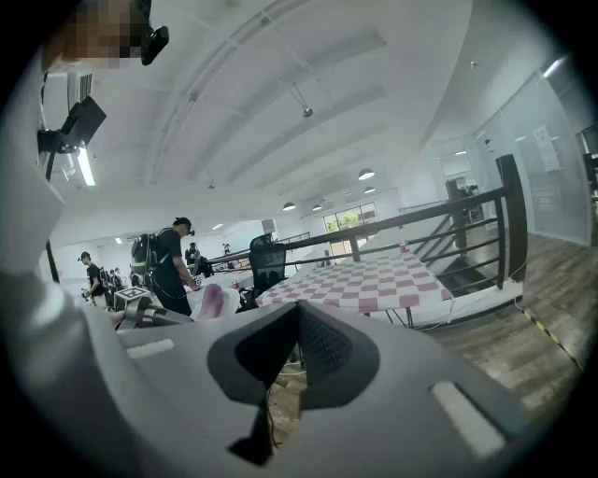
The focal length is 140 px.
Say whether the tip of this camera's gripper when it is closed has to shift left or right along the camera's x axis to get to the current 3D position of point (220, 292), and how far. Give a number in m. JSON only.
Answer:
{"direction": "left", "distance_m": 0.194}

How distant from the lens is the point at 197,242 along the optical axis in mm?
4668

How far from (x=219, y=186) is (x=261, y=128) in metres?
2.63

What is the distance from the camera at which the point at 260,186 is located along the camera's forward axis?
551.4 centimetres

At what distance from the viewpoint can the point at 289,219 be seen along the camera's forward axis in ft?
21.02

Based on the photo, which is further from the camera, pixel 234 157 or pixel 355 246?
pixel 234 157

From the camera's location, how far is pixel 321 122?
3.19 metres

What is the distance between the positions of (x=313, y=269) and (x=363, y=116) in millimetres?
4402

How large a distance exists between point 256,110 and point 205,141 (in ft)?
4.83

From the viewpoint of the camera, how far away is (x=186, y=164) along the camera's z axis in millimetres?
3091

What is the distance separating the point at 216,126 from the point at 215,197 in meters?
2.72

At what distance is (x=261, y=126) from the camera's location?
292.2 centimetres

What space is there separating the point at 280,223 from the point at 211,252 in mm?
3107

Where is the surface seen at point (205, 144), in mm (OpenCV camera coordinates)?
(-2357, -2273, 2785)

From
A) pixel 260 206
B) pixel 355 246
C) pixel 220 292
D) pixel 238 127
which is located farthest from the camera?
pixel 260 206

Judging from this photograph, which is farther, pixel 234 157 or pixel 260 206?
pixel 260 206

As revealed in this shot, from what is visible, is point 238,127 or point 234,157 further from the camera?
point 234,157

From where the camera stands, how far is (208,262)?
9.247 ft

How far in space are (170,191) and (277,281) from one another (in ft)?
15.70

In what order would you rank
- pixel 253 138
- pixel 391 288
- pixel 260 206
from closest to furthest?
pixel 391 288
pixel 253 138
pixel 260 206

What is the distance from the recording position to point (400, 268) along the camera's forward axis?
781 mm

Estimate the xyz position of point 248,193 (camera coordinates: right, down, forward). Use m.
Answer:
(-2.117, -1.707, 5.511)

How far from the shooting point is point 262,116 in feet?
8.60

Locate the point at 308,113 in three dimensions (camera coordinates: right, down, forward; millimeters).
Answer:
(156, -2046, 1941)

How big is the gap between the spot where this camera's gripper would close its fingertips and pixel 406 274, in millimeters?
868

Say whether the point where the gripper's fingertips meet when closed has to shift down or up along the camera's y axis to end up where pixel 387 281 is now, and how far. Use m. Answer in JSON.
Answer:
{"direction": "down", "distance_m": 0.205}

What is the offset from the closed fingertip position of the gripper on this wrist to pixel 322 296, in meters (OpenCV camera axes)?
(0.141, 0.301, 0.664)
